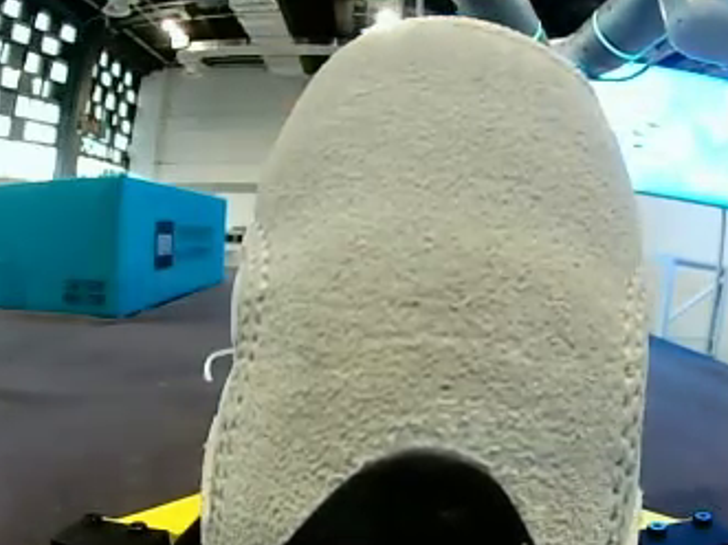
1. Distance of the surface at (654, 135) from the lens?
(a) 96.4 inches (b) 68.5 inches (c) 48.7 inches
(b) 68.5 inches
2. Distance of the surface at (287, 277) from the lens?
(a) 11.6 inches (b) 5.5 inches (c) 24.3 inches (d) 2.6 inches
(d) 2.6 inches
3. Distance of the surface at (476, 256) from the lens?
(a) 3.5 inches (b) 2.4 inches
(b) 2.4 inches
4. Distance of the surface at (634, 363) from the lens?
(a) 1.2 inches (b) 1.6 inches (c) 2.3 inches (d) 3.3 inches
(c) 2.3 inches
5. Distance of the surface at (669, 183) from the lens?
(a) 116.1 inches (b) 67.4 inches
(b) 67.4 inches
6. Distance of the surface at (401, 220) from the lens?
(a) 4.1 inches (b) 11.1 inches (c) 2.5 inches (d) 6.8 inches
(c) 2.5 inches
7. Would you say the surface at (506, 115) lies more than 1.9 inches from where the camera is?
(a) Yes (b) No
(a) Yes
